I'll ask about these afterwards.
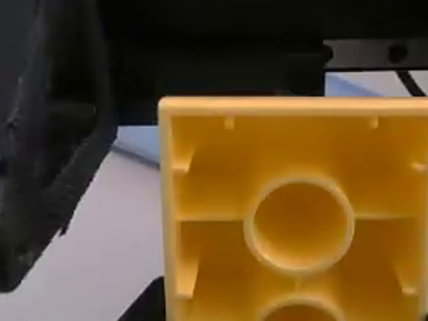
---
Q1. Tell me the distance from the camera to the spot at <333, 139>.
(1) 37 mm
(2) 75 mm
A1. 2

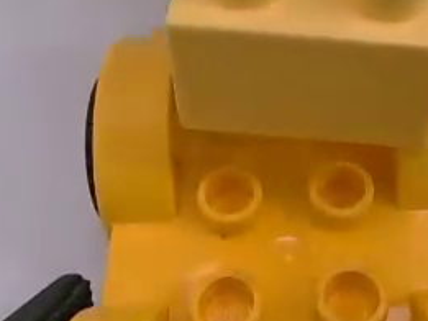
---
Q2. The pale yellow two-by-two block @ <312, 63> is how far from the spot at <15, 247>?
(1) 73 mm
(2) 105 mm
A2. 1

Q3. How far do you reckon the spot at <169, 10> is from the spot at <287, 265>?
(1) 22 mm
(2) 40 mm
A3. 2

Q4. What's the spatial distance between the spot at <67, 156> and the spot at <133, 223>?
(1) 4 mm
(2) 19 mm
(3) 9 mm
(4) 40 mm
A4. 4

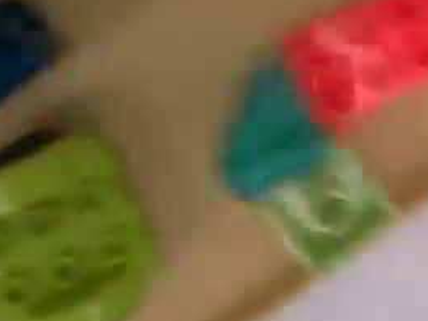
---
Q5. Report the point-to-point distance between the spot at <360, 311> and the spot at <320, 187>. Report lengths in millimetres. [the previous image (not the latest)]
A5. 19 mm

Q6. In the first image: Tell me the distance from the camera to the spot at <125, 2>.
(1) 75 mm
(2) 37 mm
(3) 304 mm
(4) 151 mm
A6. 4

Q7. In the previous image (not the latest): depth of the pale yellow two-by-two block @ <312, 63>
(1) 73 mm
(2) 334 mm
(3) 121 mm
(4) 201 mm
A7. 1

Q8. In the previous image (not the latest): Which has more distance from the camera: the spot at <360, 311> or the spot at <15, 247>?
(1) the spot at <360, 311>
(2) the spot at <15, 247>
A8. 2

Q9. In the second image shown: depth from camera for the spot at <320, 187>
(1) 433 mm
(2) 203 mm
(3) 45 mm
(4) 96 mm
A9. 4

